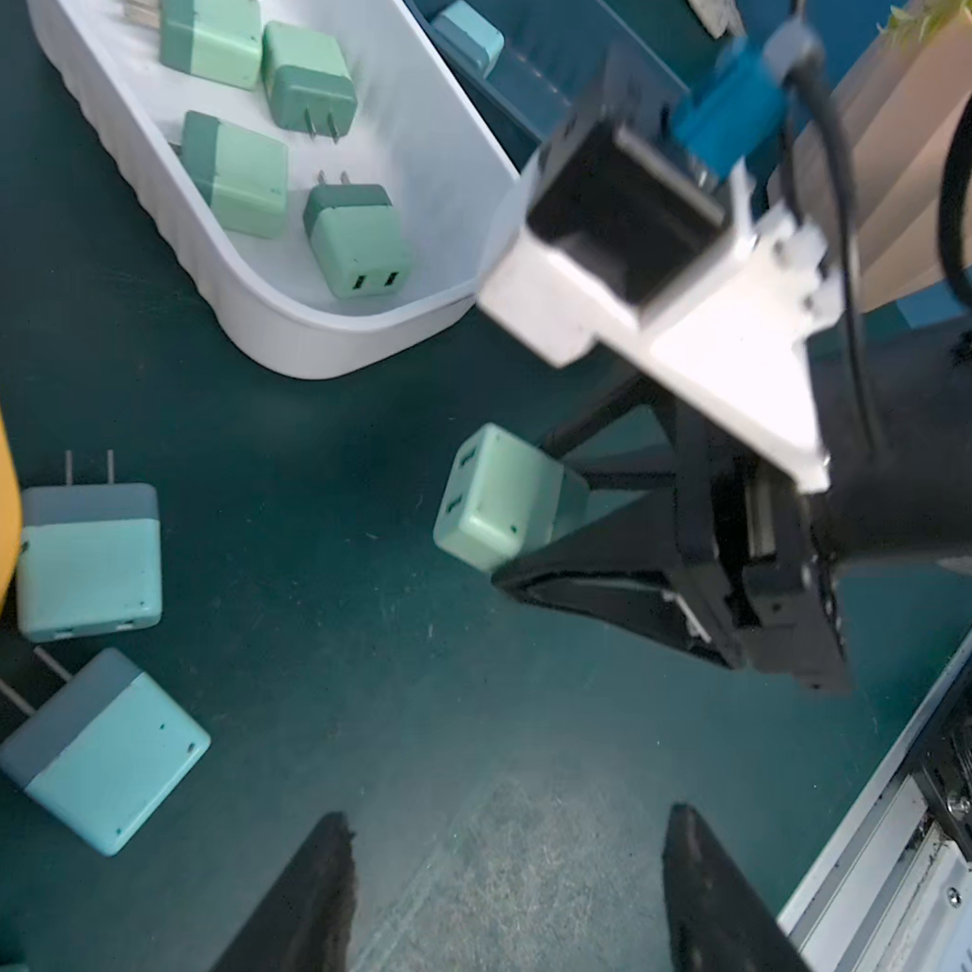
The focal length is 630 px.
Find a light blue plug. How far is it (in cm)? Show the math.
Location: (111, 743)
Opposite edges: (48, 700), (161, 801)
Span in pixels = √((161 − 48)² + (801 − 700)²) = 152 px
Physical span ≈ 4.4 cm
Distance = focal length × physical span ÷ span in pixels = 630 × 4.4 ÷ 152 = 18.2 cm
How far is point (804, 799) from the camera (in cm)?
34.3
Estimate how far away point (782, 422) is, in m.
0.128
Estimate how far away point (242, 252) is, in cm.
29.3
